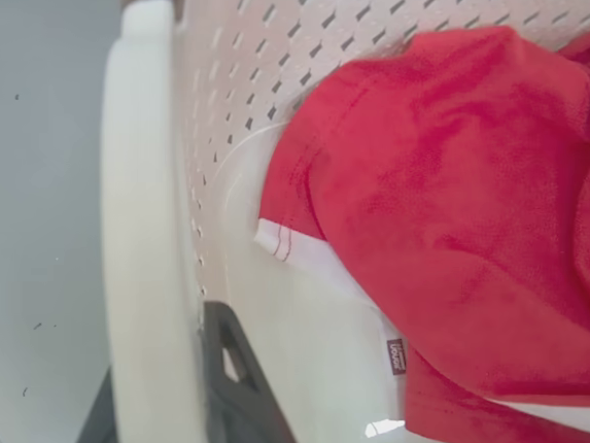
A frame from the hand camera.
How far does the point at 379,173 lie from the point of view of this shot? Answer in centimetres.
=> Roughly 20.7 centimetres.
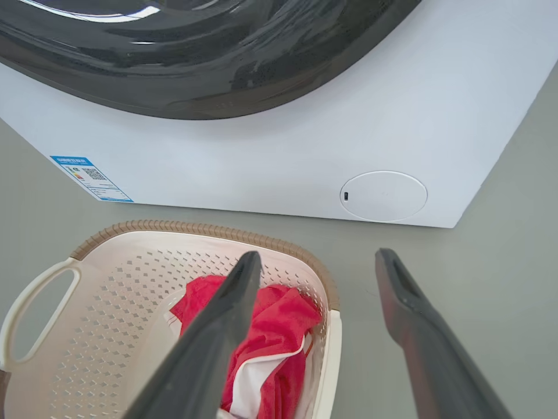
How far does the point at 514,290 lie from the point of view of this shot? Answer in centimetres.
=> Roughly 33.0 centimetres.
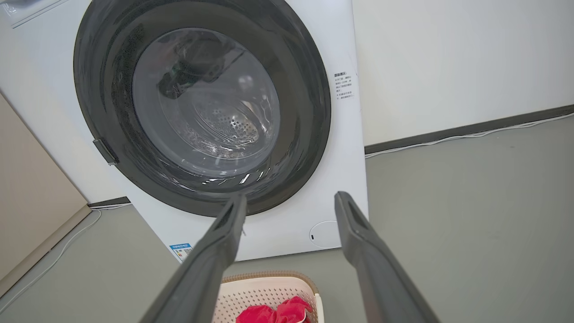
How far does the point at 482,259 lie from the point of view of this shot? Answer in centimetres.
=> Roughly 54.7 centimetres.
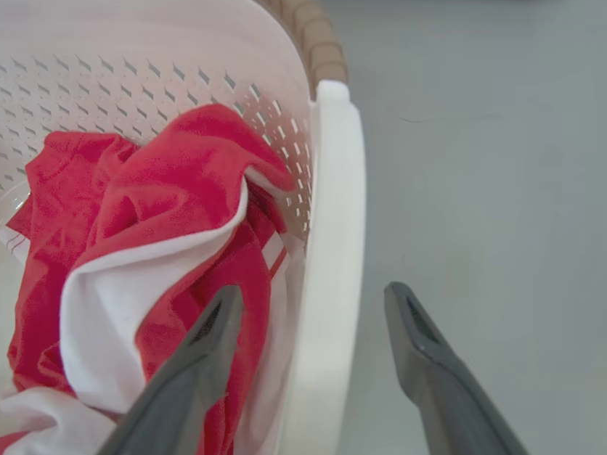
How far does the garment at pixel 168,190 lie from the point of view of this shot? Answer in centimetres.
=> Roughly 12.4 centimetres.
